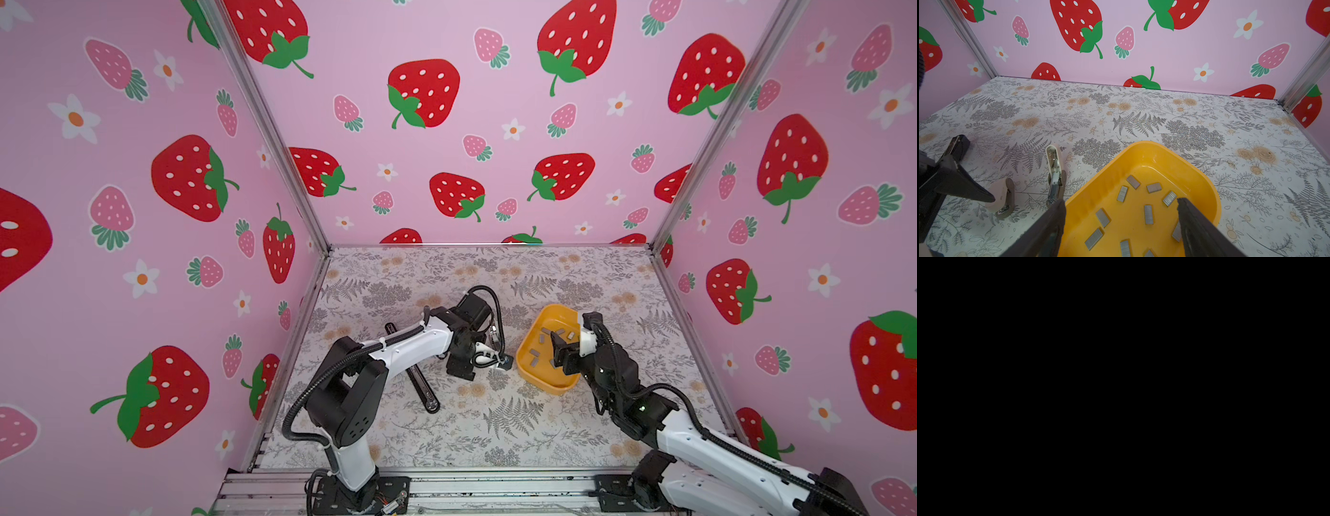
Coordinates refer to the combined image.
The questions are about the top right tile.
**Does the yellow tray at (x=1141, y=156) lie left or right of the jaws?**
Right

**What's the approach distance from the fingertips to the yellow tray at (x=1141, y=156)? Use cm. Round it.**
18 cm

